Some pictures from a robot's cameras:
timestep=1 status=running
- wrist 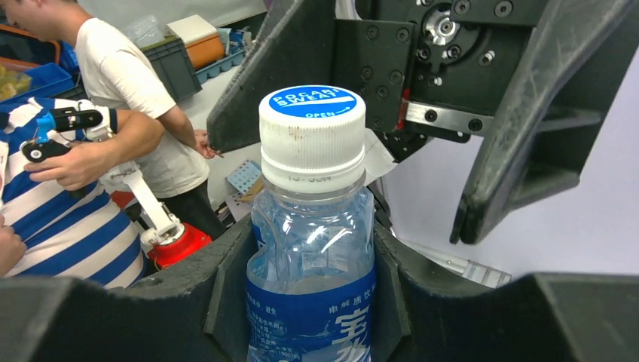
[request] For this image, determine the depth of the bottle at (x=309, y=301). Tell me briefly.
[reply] 92 millimeters or so.
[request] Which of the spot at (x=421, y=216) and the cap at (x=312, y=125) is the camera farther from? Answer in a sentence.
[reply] That's the spot at (x=421, y=216).
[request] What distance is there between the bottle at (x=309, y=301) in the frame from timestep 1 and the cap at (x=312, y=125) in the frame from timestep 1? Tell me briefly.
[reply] About 49 millimeters, straight-line.
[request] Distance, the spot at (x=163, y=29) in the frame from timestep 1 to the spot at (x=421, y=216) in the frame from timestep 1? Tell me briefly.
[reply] 2062 millimeters or so.
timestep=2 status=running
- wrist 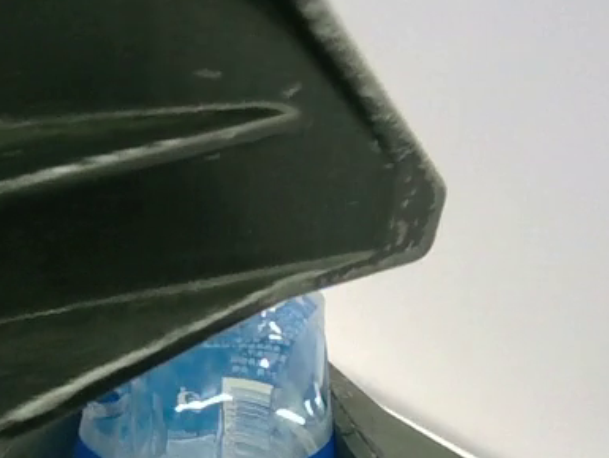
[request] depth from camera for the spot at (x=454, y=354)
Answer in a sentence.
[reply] It's roughly 897 millimeters from the lens.
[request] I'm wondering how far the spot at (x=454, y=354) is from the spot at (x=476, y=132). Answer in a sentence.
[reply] It comes to 298 millimeters.
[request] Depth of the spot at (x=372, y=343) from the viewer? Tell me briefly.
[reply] Estimated at 916 millimeters.
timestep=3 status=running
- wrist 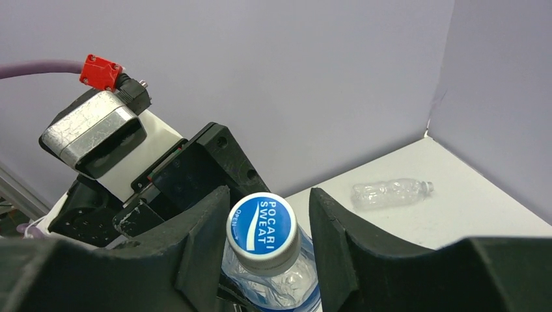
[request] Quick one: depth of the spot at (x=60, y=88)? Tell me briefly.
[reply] Around 476 millimeters.
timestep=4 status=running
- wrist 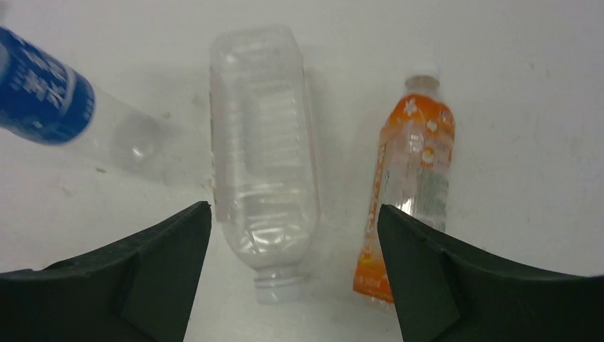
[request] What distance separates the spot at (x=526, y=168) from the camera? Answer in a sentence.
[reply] It's about 294 millimeters away.
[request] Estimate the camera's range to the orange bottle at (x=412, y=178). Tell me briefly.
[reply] Roughly 243 millimeters from the viewpoint.
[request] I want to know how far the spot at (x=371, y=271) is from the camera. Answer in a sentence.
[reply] It's 238 millimeters away.
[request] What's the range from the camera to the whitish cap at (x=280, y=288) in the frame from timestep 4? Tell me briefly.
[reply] 238 millimeters.
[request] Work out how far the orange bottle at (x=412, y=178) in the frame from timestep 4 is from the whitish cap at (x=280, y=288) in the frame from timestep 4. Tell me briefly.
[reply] Around 134 millimeters.
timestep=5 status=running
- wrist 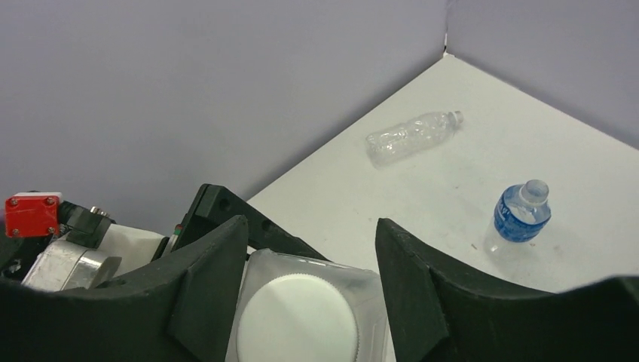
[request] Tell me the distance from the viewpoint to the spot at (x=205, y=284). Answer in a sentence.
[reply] I'd estimate 93 millimeters.
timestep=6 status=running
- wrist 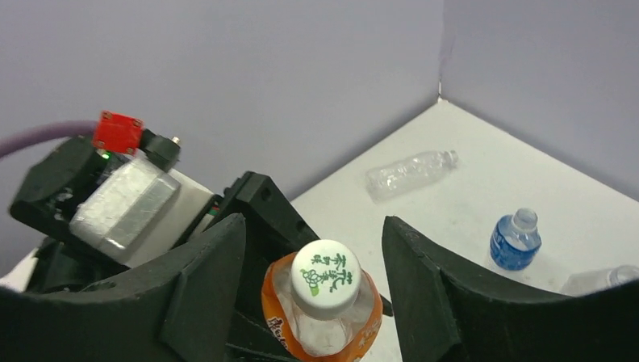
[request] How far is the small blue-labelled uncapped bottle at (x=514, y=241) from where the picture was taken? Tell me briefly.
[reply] 491 millimeters or so.
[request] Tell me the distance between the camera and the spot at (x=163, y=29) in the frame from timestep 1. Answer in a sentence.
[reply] I'd say 2065 millimeters.
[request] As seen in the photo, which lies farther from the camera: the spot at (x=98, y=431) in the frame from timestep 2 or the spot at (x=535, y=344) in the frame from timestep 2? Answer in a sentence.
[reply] I think the spot at (x=535, y=344) in the frame from timestep 2.
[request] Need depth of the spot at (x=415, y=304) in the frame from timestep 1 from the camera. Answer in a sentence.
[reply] I'd say 68 millimeters.
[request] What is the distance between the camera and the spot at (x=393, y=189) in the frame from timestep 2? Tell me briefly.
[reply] 89 millimeters.
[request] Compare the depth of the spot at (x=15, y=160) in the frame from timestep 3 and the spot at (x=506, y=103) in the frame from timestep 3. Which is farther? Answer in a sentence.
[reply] The more distant is the spot at (x=506, y=103) in the frame from timestep 3.
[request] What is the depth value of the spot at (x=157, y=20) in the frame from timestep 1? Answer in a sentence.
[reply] It's roughly 2038 millimeters from the lens.
